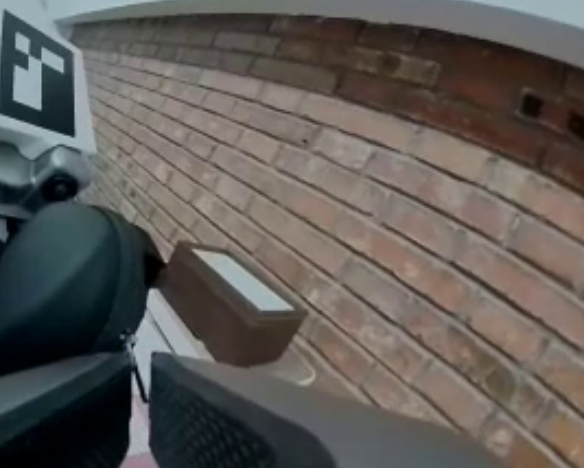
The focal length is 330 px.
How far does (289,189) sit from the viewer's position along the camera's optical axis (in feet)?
2.193

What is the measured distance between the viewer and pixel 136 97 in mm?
1008

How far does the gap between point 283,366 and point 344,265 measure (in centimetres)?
19.3

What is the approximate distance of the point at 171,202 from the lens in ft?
2.760

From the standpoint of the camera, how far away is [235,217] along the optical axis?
2.382 feet

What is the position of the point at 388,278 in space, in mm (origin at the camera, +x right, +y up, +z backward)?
(152, -70, -560)

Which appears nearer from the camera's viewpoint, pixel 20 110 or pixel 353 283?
pixel 20 110

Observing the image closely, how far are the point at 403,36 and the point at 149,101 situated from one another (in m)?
0.772

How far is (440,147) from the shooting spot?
538mm

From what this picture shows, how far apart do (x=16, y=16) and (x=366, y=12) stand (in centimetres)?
58.9

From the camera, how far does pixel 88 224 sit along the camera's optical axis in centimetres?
9.5

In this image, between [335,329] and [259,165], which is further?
[259,165]

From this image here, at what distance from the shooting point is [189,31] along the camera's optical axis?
891mm

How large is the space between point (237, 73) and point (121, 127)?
548mm

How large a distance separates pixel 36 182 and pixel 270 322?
374mm

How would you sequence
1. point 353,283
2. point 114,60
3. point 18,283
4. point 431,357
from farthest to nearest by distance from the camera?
point 114,60, point 353,283, point 431,357, point 18,283

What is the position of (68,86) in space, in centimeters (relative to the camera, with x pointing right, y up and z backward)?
(-10.5, 7.4, -12.7)

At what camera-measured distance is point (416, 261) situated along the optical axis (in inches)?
21.31

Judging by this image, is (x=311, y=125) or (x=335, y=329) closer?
(x=335, y=329)

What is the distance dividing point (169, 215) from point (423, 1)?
71.7 cm

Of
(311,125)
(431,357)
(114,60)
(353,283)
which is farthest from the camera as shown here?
(114,60)

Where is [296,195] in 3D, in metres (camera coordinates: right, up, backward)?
(0.010, 0.073, -0.658)

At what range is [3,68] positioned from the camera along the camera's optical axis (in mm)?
84
